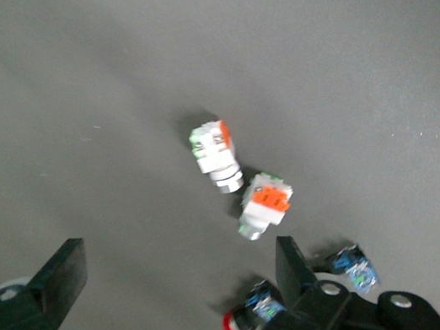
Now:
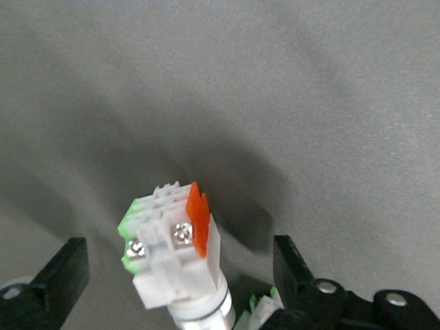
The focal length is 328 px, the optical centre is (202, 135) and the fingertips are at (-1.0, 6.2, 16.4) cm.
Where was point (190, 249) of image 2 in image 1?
[222, 143]
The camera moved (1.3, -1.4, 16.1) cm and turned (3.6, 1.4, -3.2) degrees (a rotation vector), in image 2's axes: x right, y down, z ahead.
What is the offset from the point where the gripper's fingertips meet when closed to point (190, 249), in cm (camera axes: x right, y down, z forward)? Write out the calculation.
In image 1: (222, 143)
Lens distortion: small
With the camera's turn undone = (222, 143) rotated by (-3.6, -1.4, 3.2) degrees = (213, 165)
Shift in y = 165 − 249 = -84 px
Pixels from centre = 165 − 135 = 30 px
Depth = (focal length × move down − pixels from centre × move ahead) ÷ shift = (328 × (-1.4) − 30 × 16.1) ÷ (-84) = (-459.2 − 483) ÷ (-84) = -942.2 ÷ (-84) = 11.2 cm
Right of the camera = (x − centre x) × depth ÷ focal length = (190 − 202) × 11.2 ÷ 328 = -0.4 cm
Down from the camera = (y − centre y) × depth ÷ focal length = (249 − 135) × 11.2 ÷ 328 = 3.9 cm
Offset = (right, down, depth) − fingertips = (-0.4, 3.9, 11.2) − (-1.0, 6.2, 16.4) = (0.6, -2.3, -5.2) cm
Between the fingers? no
